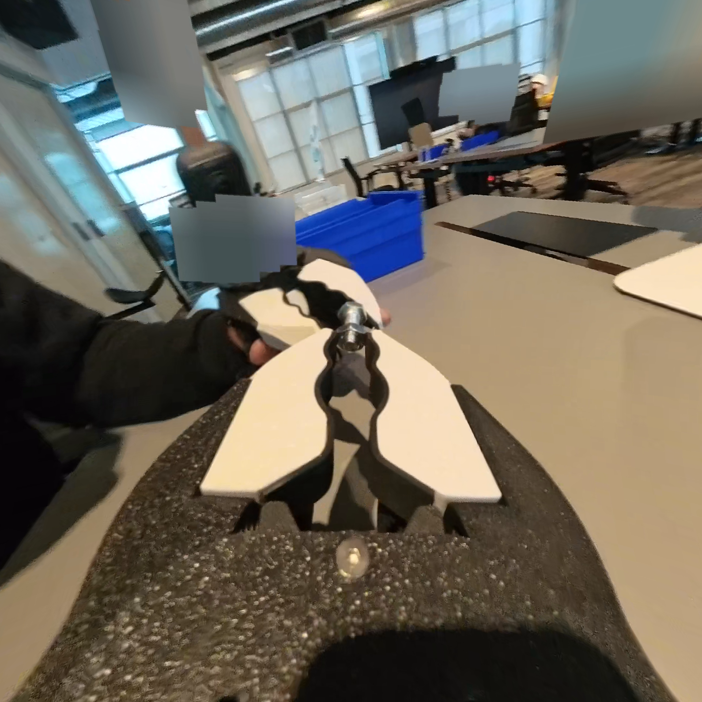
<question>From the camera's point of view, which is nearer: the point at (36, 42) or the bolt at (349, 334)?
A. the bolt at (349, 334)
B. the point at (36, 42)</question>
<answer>A.</answer>
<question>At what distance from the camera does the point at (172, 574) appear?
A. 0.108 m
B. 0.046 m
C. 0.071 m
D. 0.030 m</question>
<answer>B.</answer>
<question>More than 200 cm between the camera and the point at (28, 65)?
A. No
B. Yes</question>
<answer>B.</answer>
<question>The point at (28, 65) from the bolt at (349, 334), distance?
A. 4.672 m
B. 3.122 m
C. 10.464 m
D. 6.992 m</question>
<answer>A.</answer>
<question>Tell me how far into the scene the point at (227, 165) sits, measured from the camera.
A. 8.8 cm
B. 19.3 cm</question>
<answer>B.</answer>
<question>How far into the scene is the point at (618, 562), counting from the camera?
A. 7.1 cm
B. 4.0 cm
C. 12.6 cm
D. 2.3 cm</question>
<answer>C.</answer>
